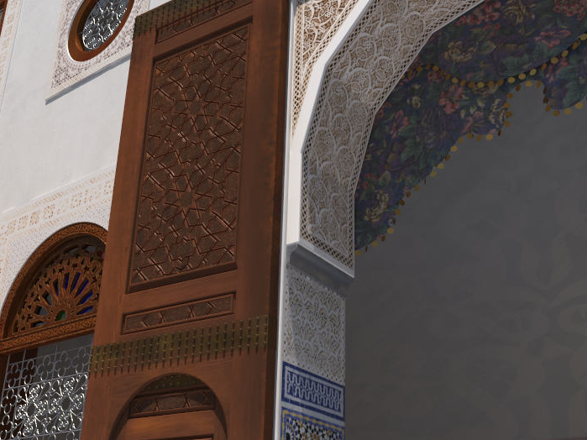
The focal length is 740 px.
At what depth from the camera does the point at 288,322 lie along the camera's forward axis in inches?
69.7

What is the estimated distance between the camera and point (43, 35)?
10.3ft

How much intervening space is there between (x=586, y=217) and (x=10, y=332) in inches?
113

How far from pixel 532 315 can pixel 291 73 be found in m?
2.32

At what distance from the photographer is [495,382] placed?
3.79 m

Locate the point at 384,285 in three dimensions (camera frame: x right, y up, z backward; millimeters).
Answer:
(552, -402, -4452)

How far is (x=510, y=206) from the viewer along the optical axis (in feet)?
13.6

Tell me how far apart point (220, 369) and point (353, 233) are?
1.91ft

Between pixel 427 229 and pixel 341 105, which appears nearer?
pixel 341 105

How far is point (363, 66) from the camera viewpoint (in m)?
2.10

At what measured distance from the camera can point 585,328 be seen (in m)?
3.62

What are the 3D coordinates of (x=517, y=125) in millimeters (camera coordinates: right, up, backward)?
(1300, 541, -4343)

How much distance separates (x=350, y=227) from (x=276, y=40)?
1.81ft

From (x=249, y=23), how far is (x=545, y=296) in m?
2.38

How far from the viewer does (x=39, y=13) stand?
128 inches

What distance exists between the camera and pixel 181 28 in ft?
7.71

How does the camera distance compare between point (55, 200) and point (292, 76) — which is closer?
point (292, 76)

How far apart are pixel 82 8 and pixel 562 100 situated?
1.96 m

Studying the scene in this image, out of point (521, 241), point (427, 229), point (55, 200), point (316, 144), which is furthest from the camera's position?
point (427, 229)

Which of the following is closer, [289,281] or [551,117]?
[289,281]

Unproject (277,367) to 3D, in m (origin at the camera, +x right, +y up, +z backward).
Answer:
(-0.04, -0.34, -1.69)

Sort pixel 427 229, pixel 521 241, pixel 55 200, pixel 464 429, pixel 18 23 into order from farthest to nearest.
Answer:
pixel 427 229 > pixel 521 241 > pixel 464 429 > pixel 18 23 > pixel 55 200

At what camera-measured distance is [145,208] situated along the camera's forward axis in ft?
6.89
